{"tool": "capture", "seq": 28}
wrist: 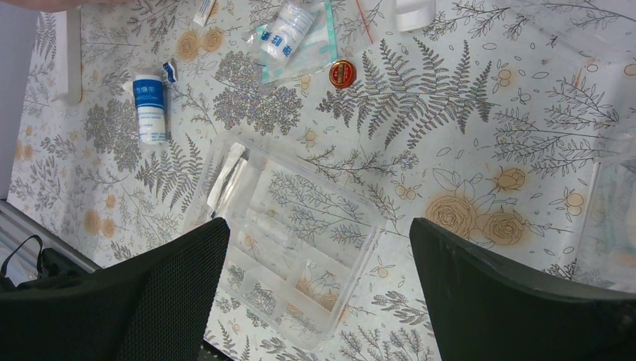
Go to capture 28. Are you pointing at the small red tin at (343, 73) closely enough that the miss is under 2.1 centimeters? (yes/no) No.
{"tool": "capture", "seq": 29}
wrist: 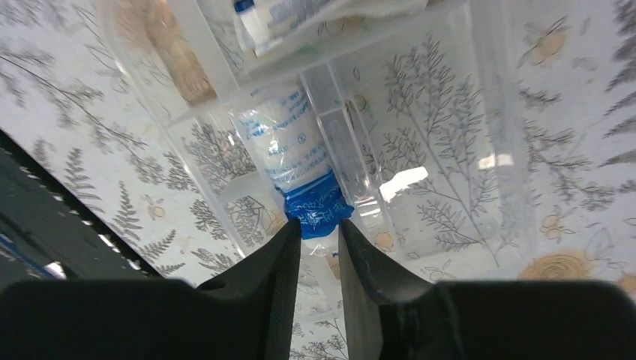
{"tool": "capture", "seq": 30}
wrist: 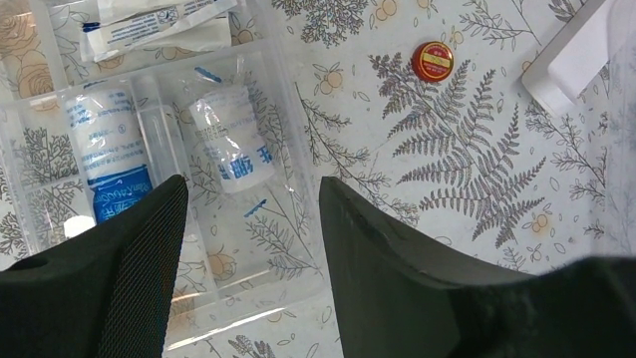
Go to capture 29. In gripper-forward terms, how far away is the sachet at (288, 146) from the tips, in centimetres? 2.2 centimeters.
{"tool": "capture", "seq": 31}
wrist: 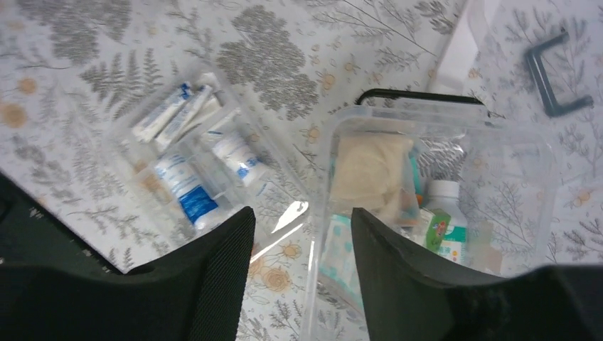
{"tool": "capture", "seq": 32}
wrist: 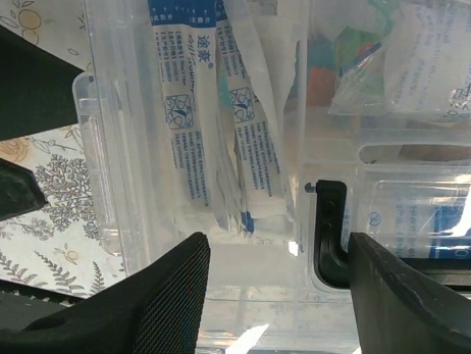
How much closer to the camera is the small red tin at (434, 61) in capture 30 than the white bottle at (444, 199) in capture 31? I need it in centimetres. 5.2 centimeters.
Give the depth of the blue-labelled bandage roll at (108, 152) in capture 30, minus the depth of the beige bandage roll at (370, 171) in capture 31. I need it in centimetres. -6.1 centimeters.
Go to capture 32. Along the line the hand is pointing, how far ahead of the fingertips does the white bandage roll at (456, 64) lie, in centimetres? 2.8 centimeters.
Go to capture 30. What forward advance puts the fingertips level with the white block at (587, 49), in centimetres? 13.8 centimeters.
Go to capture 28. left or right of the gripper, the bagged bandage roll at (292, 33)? Left.
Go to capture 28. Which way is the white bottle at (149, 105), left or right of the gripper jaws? Left.
